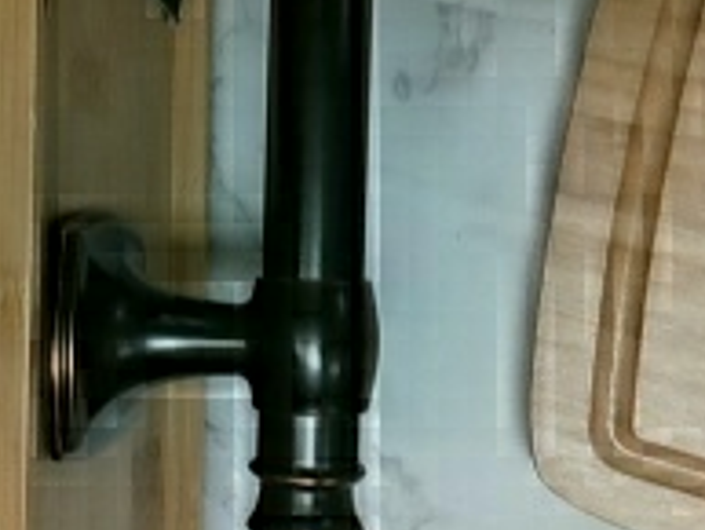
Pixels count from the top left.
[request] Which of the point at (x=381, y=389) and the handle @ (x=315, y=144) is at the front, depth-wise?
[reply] the handle @ (x=315, y=144)
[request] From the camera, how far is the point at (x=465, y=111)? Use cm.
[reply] 31.3 cm
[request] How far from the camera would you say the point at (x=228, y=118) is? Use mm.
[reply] 320 mm
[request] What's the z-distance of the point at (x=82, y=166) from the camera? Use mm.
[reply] 235 mm
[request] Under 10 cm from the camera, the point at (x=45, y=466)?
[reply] no
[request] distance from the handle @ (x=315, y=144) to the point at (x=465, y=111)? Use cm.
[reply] 9.5 cm
